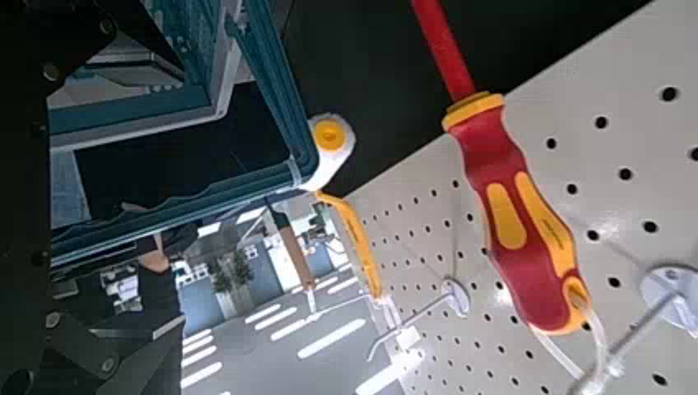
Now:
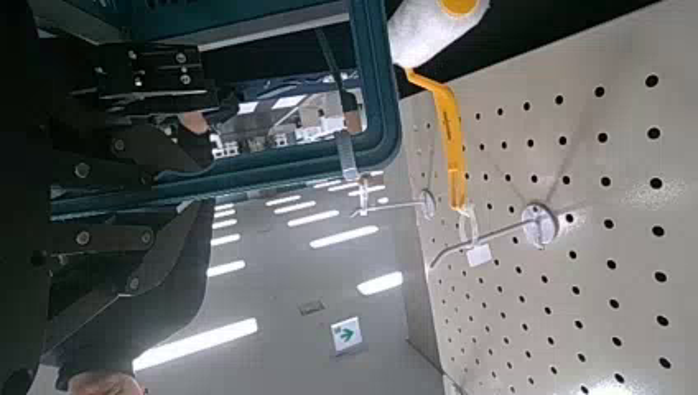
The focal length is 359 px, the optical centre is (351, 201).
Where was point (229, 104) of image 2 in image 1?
[189, 232]
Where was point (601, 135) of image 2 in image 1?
[468, 216]
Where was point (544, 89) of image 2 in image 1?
[423, 186]
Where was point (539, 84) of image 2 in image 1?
[418, 183]
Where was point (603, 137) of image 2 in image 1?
[470, 217]
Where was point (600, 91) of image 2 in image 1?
[455, 183]
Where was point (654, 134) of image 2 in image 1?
hidden
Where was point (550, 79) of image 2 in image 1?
[424, 179]
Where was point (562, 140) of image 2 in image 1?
[446, 223]
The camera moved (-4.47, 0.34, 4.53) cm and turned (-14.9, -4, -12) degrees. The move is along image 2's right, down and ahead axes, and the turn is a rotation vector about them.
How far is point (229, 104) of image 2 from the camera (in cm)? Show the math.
In image 1: (189, 232)
Lens distortion: small
Without the rotation = (189, 232) rotated by (14.9, 4, 12) degrees = (222, 107)
Disparity in x = 222 − 229 = -7 px, too small to triangulate
Estimated depth ≈ 141.7 cm
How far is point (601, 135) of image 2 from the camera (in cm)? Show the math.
In image 1: (468, 216)
Lens distortion: small
Without the rotation = (468, 216) rotated by (14.9, 4, 12) degrees = (502, 149)
Disparity in x = 502 − 601 = -99 px
Pixels from centre = 502 − 351 = 151 px
Depth = (focal length × move right − pixels from centre × move ahead) / disparity = (359 × (-4.47) − 151 × 4.53) / (-99) = (-1604.73 − 684.03) / (-99) = -2288.76 / (-99) = 23.1 cm
